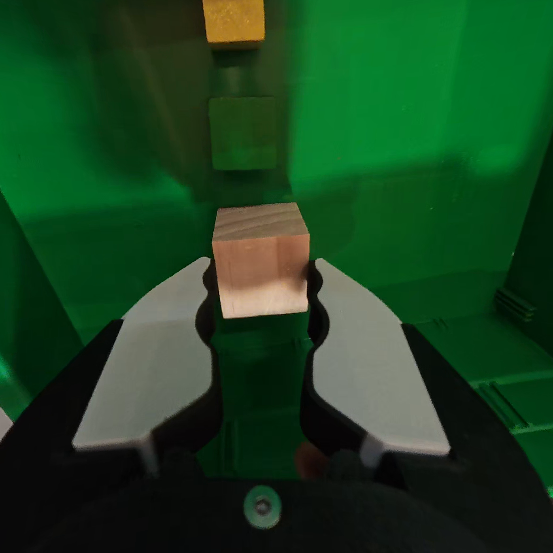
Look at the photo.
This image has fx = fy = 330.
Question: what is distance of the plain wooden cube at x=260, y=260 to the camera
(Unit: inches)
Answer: About 5.2 in

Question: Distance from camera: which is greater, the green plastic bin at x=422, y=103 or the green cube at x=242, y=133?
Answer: The green plastic bin

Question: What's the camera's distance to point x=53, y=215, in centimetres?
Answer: About 15.3 cm

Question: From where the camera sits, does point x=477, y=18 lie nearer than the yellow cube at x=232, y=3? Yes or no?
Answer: No

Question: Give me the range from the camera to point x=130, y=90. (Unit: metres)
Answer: About 0.133 m

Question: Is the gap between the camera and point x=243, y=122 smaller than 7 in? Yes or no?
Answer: Yes

